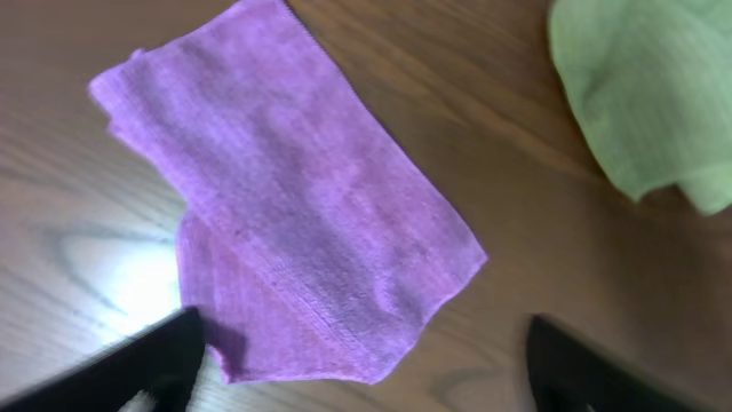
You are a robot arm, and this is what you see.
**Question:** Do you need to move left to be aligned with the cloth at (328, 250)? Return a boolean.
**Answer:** True

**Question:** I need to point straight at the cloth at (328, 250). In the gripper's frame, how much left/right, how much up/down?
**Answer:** The gripper should go 28 mm left and 86 mm down.

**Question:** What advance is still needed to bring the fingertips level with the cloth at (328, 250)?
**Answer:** 184 mm in the pointing direction.

